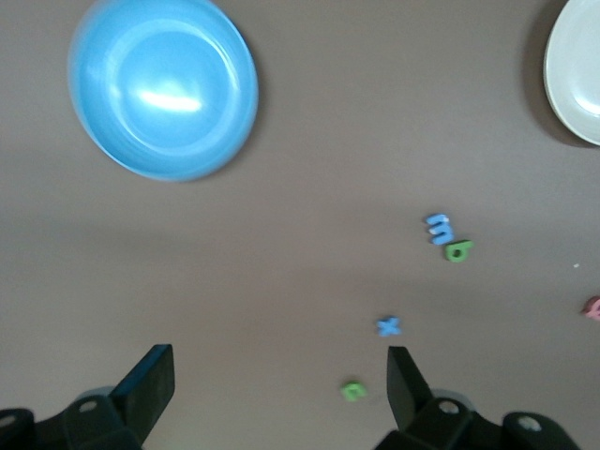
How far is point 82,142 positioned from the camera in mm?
425

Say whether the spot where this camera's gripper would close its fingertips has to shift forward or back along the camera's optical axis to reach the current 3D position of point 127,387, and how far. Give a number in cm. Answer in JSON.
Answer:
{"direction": "back", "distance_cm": 4.8}

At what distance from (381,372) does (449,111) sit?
34.9 centimetres

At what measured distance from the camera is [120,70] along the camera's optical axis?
404mm

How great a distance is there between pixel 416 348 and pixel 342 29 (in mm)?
410

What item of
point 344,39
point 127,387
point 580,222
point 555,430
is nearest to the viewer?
point 555,430

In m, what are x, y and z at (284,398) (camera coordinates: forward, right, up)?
(0.500, -0.026, -0.235)

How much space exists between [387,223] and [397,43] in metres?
0.209

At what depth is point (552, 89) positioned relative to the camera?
41.0 cm

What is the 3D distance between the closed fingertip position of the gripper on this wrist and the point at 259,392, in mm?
373

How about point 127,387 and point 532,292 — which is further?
point 532,292

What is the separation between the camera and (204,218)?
1.463ft

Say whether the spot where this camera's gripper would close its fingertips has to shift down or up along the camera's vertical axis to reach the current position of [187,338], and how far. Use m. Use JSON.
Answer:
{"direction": "down", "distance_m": 0.083}

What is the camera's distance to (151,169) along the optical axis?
415mm

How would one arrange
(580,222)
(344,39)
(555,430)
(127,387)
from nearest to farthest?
(555,430) < (127,387) < (344,39) < (580,222)

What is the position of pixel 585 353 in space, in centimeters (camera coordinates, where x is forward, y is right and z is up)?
(49.8, 39.0, -17.3)

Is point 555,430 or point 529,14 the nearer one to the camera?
point 555,430

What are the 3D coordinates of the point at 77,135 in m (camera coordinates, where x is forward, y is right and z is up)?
(0.423, -0.265, 0.110)

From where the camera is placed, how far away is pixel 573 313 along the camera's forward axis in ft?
1.593

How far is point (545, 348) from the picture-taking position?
495 millimetres

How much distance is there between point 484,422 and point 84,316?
49.7 cm

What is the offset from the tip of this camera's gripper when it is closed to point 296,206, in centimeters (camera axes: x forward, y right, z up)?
(28.2, 0.3, 9.0)

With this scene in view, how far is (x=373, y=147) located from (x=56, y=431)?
39.8 centimetres

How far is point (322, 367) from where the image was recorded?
0.491 m

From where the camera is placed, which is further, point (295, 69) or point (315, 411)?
point (315, 411)

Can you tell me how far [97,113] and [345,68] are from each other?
28.5cm

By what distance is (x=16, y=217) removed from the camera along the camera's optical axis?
44.0 cm
